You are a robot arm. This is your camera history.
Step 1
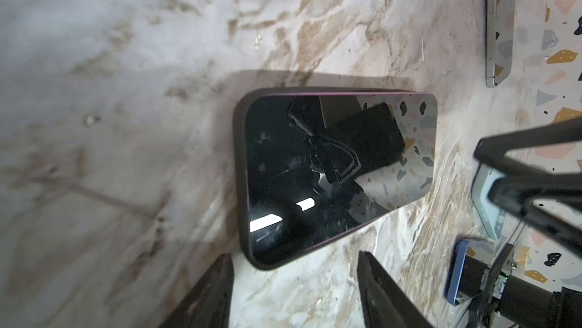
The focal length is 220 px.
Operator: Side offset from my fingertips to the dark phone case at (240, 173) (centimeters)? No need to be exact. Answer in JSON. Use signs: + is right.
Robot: {"right_cm": -2}
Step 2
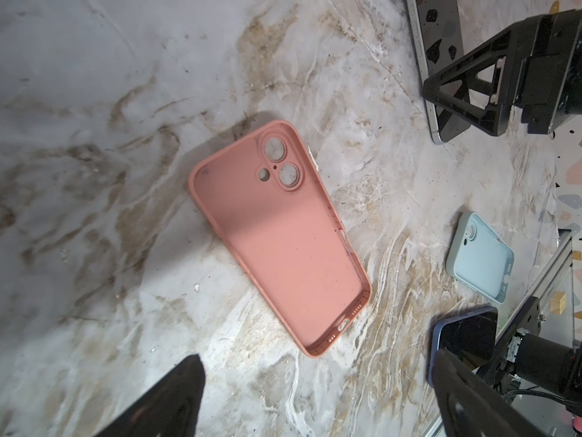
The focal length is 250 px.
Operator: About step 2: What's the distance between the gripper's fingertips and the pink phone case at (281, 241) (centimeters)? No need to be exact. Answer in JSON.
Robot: {"result_cm": 9}
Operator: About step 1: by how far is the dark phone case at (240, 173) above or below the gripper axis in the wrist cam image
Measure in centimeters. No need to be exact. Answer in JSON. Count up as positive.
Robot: {"up_cm": 4}
